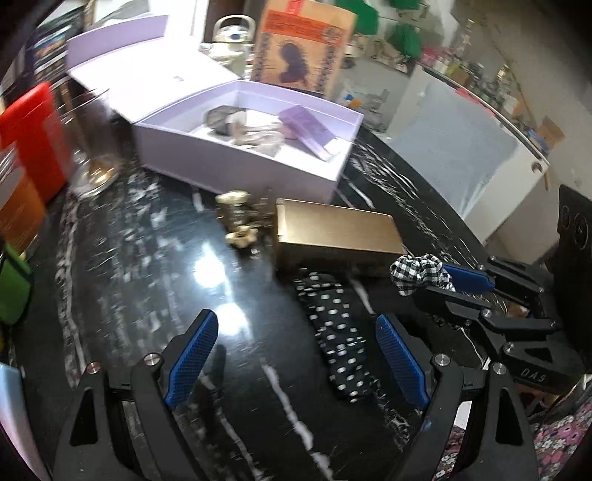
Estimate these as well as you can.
* **closest between the small purple box seen at (311, 132) and the gold box seen at (315, 236):** the gold box
* **true width of the gold box seen at (315, 236):** 4.9 centimetres
* **the gold box seen at (315, 236) to the small purple box seen at (311, 132) dist:** 18.0 centimetres
